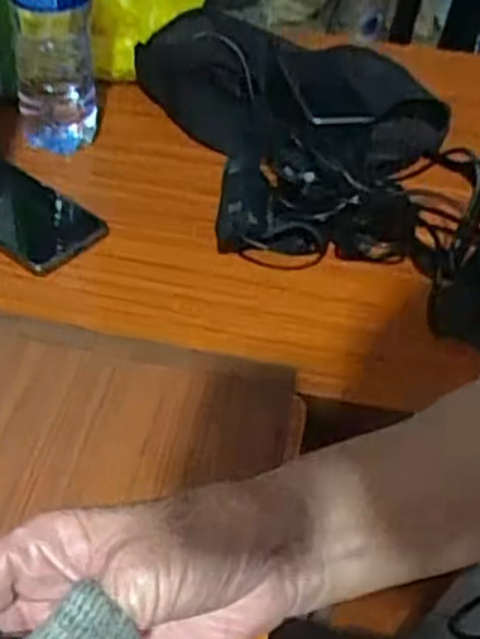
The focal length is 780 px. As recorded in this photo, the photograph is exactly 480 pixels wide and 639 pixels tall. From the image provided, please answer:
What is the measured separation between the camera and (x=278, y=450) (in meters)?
0.50

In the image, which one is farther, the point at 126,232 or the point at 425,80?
the point at 425,80

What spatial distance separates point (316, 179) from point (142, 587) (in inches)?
15.90

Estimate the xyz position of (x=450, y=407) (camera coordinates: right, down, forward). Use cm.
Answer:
(9.1, 4.0, 36.1)

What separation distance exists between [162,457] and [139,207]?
0.853ft

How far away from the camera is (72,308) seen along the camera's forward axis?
55.8 cm

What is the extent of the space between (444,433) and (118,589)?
0.551ft

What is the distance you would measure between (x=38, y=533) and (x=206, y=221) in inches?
16.82

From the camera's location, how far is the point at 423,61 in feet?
2.81

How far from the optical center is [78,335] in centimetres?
53.7

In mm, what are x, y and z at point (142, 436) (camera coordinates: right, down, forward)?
(-61, 73, 480)

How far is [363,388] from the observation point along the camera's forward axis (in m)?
0.53

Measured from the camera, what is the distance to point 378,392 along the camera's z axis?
534 millimetres

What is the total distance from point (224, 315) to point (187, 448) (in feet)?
0.40

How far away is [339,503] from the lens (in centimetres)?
29.1

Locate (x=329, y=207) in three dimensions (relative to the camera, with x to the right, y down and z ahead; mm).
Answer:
(61, -77, 599)

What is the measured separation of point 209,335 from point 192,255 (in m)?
0.09

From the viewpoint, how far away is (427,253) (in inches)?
24.30

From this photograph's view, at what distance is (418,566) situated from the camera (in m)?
0.32
